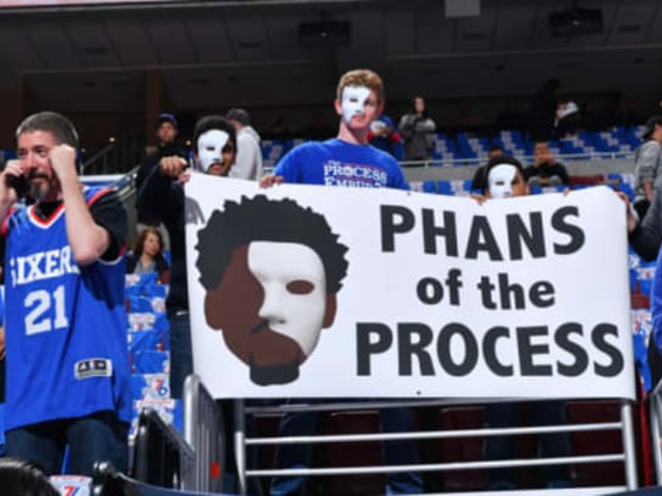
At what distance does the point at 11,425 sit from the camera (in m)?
3.36

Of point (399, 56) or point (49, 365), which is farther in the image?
point (399, 56)

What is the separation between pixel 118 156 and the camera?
66.0 feet

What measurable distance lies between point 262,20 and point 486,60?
170 inches

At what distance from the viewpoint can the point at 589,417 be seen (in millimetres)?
4107

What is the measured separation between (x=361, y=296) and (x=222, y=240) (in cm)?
51

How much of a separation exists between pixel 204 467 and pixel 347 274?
0.84 meters

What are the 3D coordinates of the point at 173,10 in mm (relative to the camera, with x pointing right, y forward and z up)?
(-2534, 18395, 3829)

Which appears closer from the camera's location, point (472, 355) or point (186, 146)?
point (472, 355)

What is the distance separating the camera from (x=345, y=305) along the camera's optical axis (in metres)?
3.89

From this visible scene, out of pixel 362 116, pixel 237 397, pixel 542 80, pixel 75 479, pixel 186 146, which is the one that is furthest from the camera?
pixel 542 80

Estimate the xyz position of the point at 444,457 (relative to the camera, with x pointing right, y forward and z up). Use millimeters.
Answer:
(414, 4137, -765)

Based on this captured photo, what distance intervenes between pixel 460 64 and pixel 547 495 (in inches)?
697

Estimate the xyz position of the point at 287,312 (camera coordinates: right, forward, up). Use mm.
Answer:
(-146, 3826, -218)

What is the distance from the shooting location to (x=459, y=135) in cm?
1905

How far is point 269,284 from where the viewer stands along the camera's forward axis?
12.6ft

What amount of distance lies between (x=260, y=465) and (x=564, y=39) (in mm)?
16928

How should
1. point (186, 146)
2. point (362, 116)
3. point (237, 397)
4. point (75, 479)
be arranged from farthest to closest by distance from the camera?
1. point (186, 146)
2. point (362, 116)
3. point (237, 397)
4. point (75, 479)

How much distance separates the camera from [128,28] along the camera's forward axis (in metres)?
19.2

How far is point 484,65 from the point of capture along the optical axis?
20852 mm

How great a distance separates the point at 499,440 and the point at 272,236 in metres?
1.05

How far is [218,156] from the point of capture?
4.54 metres

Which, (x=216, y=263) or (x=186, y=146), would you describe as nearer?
(x=216, y=263)
